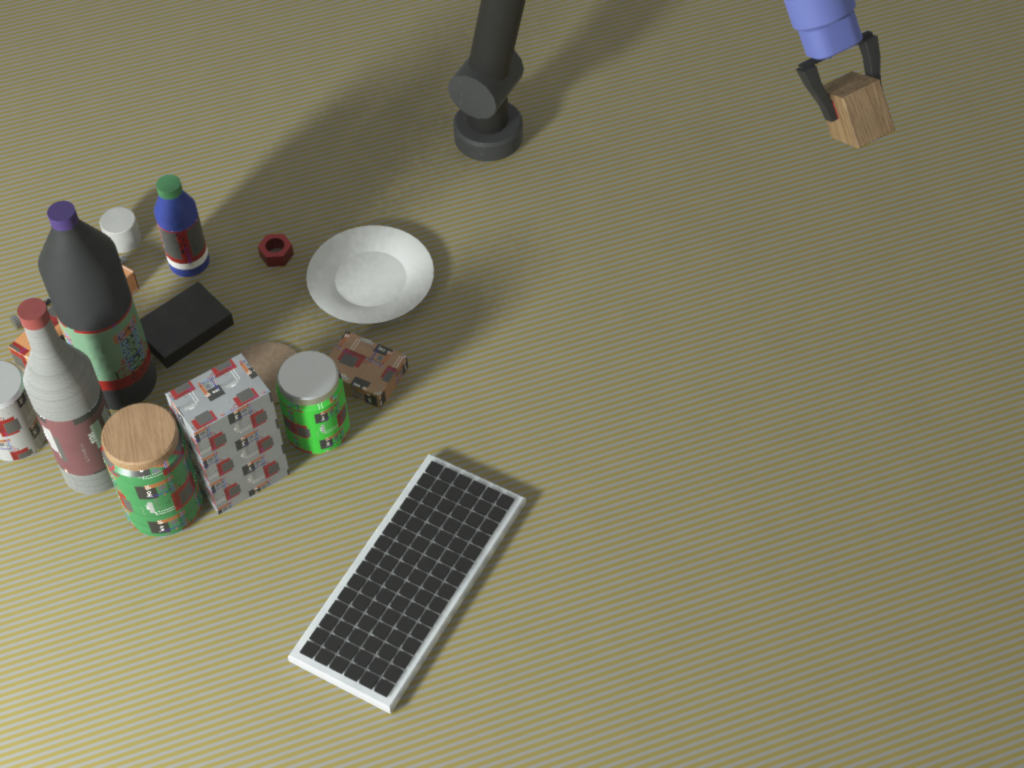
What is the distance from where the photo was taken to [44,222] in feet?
7.231

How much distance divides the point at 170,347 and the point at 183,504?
0.820 feet

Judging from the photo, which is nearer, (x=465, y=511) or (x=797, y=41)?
(x=465, y=511)

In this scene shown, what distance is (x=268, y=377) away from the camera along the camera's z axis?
2043 millimetres

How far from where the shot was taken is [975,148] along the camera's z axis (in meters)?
2.252

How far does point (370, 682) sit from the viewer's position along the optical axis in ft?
5.861

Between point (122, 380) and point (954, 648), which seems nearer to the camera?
point (954, 648)

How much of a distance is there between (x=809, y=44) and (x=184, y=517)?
2.904 ft

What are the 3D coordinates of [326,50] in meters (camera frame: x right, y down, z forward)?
(-0.266, -0.478, 2.387)

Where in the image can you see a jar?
(312, 402)

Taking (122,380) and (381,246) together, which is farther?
(381,246)

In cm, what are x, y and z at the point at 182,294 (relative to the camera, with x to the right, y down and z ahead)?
(-41.5, -11.3, 209.8)

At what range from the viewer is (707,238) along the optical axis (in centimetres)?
216.7

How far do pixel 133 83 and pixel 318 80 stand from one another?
0.859 ft

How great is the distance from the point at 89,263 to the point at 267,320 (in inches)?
12.47

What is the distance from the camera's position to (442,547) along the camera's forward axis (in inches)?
74.12

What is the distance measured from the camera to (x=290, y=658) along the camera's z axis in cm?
181.1

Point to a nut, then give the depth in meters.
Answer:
(277, 256), 2.135 meters

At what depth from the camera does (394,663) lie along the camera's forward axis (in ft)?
5.909
